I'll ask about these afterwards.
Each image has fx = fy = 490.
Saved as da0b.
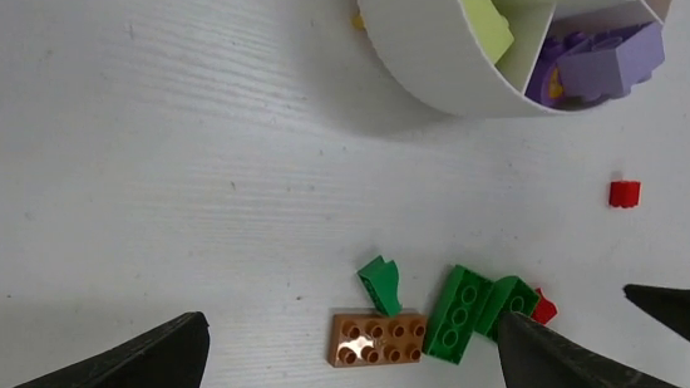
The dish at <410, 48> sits 13.9 centimeters from the gripper's fingertips.
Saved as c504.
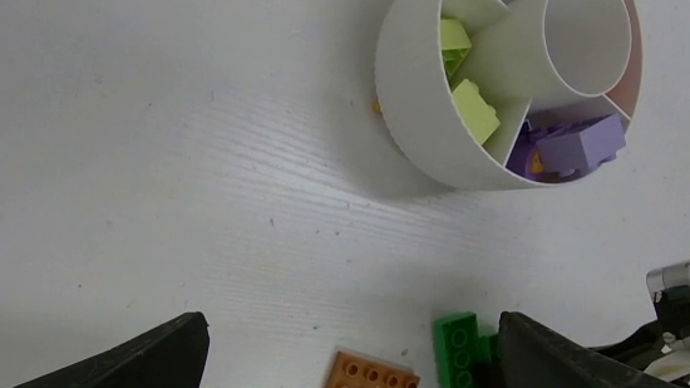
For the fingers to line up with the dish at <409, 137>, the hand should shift 3.0 centimeters to the right.
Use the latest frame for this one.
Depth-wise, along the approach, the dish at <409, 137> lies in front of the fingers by 16.0 centimeters.
